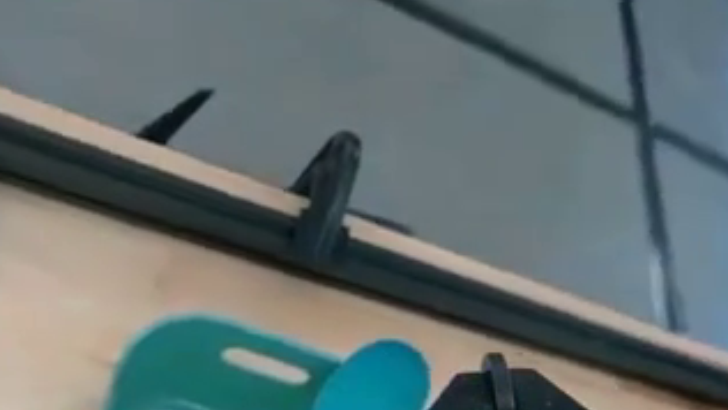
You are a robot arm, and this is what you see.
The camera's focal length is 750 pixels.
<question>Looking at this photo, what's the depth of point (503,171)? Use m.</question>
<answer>Roughly 1.875 m from the viewpoint.</answer>
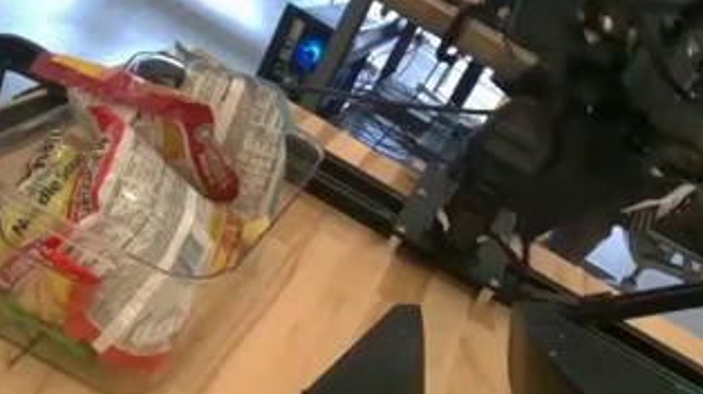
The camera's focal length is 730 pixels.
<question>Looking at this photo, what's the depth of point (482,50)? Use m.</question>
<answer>Roughly 1.943 m from the viewpoint.</answer>
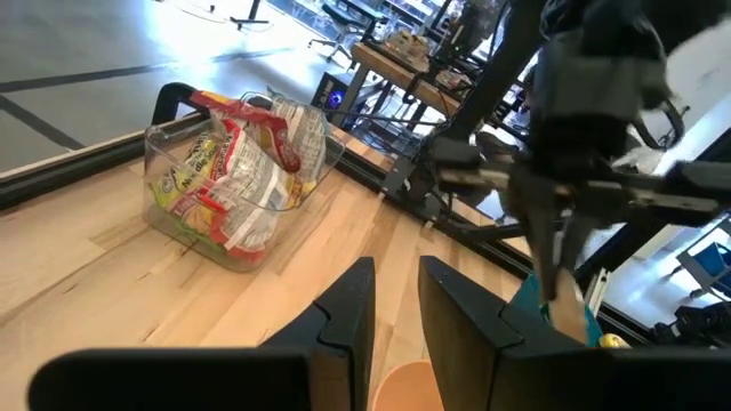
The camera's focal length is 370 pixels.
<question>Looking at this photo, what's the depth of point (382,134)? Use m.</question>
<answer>Roughly 2.961 m from the viewpoint.</answer>
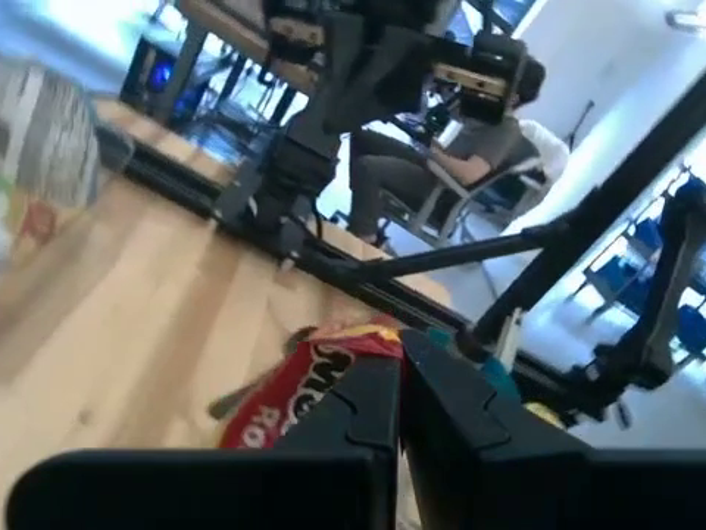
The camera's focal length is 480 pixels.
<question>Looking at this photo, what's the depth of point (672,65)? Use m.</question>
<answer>Roughly 3.627 m from the viewpoint.</answer>
